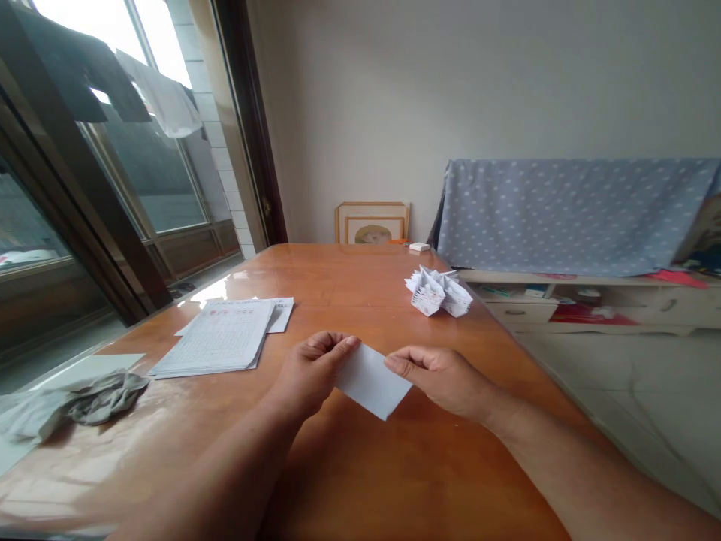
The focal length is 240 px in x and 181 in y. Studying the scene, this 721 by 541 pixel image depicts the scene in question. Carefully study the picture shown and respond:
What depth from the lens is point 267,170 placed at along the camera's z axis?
1.27 meters

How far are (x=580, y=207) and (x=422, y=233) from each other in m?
0.84

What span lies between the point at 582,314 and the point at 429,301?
5.967 feet

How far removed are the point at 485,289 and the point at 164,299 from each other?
1.65m

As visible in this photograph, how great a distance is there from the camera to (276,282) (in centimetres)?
77.6

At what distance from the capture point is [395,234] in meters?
1.65

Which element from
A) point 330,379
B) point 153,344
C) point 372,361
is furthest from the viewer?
point 153,344

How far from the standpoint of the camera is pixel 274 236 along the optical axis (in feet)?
4.86

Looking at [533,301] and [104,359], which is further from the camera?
[533,301]

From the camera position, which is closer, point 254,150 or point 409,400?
point 409,400

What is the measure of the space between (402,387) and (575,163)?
1.62 meters

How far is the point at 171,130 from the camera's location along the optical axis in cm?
183.8

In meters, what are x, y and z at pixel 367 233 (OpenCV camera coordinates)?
(0.045, -0.336, 1.665)

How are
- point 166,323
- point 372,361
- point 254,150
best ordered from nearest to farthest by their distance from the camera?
point 372,361
point 166,323
point 254,150

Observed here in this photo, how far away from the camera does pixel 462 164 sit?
1.22 meters

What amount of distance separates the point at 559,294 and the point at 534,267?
1.234ft

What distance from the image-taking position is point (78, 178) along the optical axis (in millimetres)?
534

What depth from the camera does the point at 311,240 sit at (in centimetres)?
166.5

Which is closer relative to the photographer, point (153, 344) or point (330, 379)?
point (330, 379)

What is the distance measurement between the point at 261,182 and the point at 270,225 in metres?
0.30

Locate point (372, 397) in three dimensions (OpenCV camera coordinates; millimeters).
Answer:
(14, 204, 282)

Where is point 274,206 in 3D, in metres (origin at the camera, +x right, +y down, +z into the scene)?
(-0.496, -0.484, 1.390)

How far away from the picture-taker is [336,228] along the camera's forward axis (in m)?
1.65
